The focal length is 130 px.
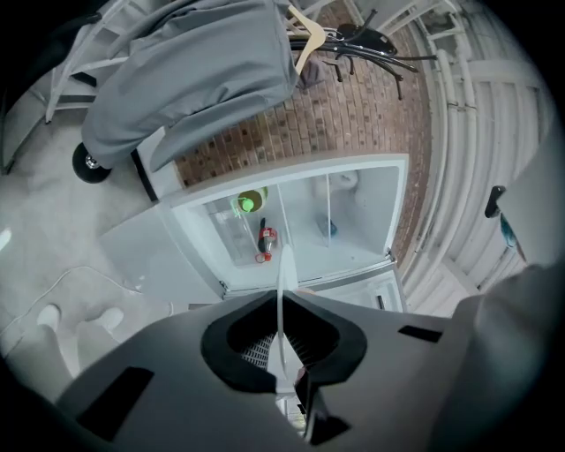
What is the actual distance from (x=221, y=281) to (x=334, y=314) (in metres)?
0.612

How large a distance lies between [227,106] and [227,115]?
0.028 metres

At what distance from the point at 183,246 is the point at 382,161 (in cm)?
69.7

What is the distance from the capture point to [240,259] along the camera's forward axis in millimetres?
672

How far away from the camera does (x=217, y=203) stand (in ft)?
1.612

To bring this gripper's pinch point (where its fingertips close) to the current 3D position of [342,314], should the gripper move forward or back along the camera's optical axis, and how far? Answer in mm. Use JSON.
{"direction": "back", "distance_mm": 48}

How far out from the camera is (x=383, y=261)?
50.4 centimetres

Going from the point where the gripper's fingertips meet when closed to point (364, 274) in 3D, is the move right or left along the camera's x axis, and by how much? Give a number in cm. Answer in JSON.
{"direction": "right", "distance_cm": 34.2}

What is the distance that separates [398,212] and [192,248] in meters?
0.792

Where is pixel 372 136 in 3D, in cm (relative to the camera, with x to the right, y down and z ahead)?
(63.5, -61.8, 71.9)

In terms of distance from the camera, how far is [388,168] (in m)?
0.383

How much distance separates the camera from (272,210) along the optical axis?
834 mm

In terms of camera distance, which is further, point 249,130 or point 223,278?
point 249,130

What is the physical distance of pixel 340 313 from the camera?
0.063m

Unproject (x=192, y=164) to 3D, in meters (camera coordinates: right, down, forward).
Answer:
(-0.602, -0.413, 0.768)

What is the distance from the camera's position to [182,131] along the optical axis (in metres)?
0.331

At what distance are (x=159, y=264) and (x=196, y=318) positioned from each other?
0.574m

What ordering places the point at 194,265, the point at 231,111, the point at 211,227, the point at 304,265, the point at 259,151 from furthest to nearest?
the point at 259,151
the point at 304,265
the point at 211,227
the point at 194,265
the point at 231,111

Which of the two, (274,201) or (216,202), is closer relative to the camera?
(216,202)

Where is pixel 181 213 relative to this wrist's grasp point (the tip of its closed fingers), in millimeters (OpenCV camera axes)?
(-338, -92, 271)

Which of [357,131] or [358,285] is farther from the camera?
[357,131]

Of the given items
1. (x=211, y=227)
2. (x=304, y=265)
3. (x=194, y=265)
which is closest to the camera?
(x=194, y=265)

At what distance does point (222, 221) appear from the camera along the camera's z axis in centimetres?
53.9

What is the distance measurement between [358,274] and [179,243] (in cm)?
69.1

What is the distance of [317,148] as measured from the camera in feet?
2.561

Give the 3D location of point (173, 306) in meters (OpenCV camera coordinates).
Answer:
(-0.912, 0.698, 0.839)

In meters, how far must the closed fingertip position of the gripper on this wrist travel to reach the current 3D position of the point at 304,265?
0.538
